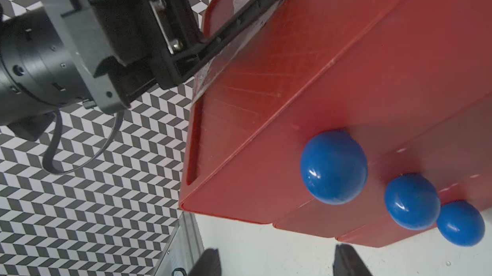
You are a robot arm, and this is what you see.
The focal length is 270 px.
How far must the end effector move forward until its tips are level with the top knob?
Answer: 0.026m
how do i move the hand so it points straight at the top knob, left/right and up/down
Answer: right by 0.028m and up by 0.015m
